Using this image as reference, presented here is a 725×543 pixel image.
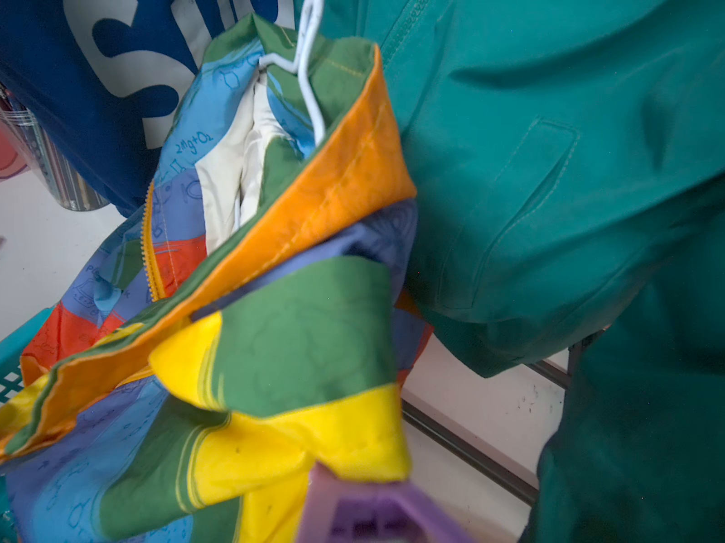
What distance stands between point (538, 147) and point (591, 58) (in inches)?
1.20

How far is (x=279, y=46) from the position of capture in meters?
0.141

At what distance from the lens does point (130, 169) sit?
26.5cm

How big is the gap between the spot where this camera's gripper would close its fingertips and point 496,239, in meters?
0.108

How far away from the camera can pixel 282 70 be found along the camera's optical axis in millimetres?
135

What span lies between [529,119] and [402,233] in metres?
0.084

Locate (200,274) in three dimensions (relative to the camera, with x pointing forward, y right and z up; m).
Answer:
(0.075, -0.040, -0.001)

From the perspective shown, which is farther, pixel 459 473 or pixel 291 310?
pixel 459 473

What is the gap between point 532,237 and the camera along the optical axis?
14.1 centimetres

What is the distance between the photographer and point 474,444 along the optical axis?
1.296ft

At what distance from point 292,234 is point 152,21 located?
0.828 ft

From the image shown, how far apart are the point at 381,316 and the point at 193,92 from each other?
17.7cm

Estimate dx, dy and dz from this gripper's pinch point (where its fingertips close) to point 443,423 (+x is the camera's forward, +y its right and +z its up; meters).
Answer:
(0.306, 0.107, -0.135)

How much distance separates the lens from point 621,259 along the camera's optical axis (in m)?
0.139

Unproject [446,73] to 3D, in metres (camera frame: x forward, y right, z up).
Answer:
(0.143, 0.039, 0.087)

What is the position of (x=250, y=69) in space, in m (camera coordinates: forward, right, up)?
(0.160, -0.059, 0.100)

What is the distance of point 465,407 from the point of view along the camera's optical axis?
1.369 feet

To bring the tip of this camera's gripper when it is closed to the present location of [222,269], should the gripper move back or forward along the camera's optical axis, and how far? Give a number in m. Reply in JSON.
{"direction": "back", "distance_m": 0.022}

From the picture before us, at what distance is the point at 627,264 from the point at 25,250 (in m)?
0.629

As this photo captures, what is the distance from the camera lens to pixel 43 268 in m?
0.392

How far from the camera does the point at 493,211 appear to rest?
14.6cm

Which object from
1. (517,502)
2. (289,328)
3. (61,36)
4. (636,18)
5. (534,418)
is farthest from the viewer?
(534,418)

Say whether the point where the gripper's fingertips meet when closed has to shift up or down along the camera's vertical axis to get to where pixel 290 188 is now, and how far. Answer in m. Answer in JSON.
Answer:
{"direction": "up", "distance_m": 0.069}

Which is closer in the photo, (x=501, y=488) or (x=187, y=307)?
(x=187, y=307)

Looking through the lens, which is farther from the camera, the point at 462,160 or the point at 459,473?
the point at 459,473

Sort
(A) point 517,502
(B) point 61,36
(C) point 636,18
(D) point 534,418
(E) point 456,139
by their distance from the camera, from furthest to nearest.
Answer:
1. (D) point 534,418
2. (A) point 517,502
3. (B) point 61,36
4. (E) point 456,139
5. (C) point 636,18

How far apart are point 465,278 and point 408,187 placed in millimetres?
92
